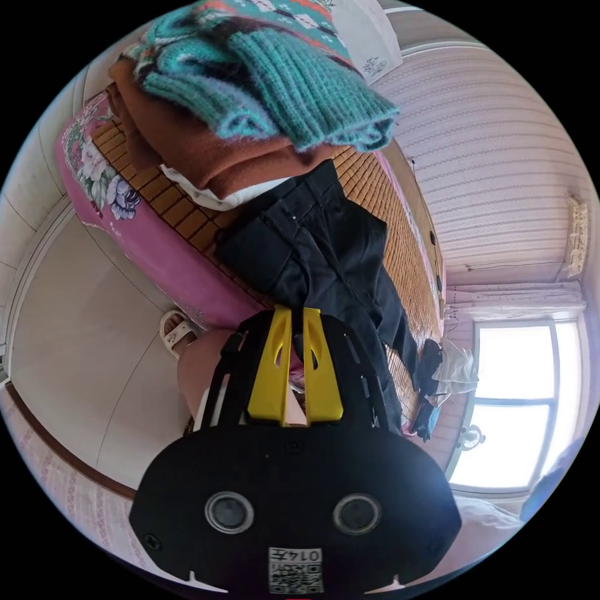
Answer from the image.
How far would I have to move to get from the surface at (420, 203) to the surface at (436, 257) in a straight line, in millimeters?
Around 664 millimeters, point to point.
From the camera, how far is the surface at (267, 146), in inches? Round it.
The camera is 4 inches from the surface at (267, 146).
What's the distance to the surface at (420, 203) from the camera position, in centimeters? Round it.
Close to 148 centimeters.
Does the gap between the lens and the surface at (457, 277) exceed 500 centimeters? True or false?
false
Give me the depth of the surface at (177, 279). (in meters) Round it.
0.24 meters, roughly.
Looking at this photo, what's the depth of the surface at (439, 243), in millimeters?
Maybe 2128 millimeters.
